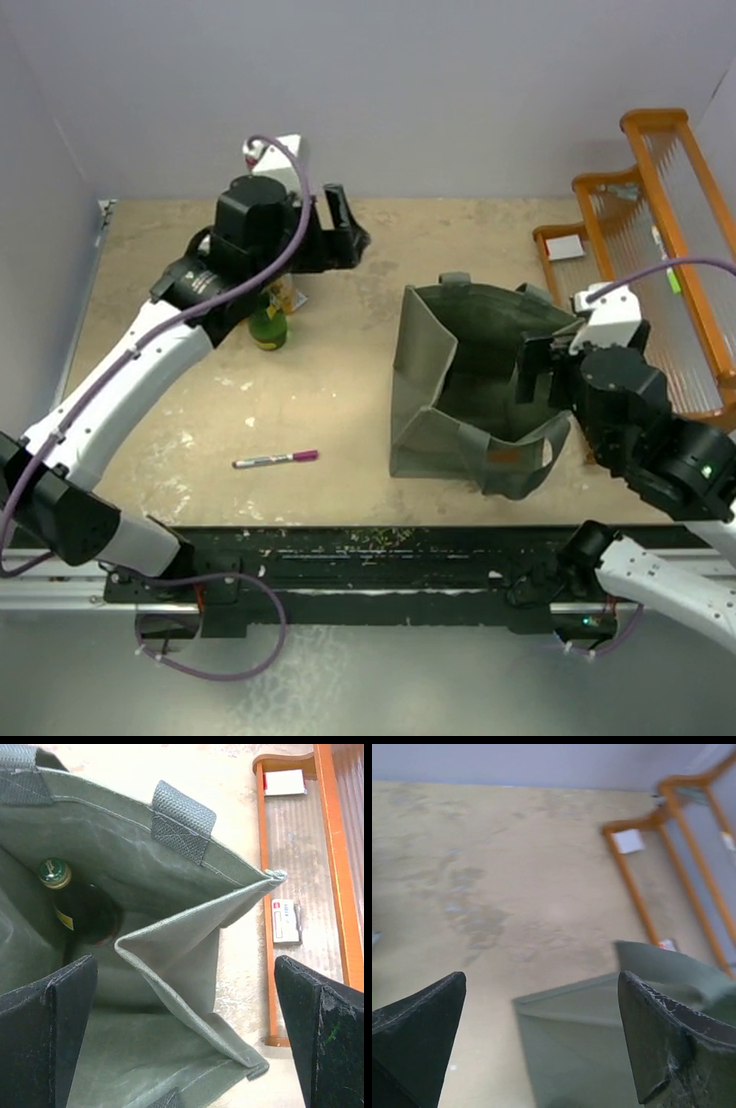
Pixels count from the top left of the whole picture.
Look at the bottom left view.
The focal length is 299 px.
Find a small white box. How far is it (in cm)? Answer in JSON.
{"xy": [285, 920], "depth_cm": 45.2}
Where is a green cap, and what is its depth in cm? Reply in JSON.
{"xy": [54, 870], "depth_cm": 27.8}
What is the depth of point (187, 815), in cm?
17.1
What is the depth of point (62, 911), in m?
0.34
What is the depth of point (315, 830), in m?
0.53
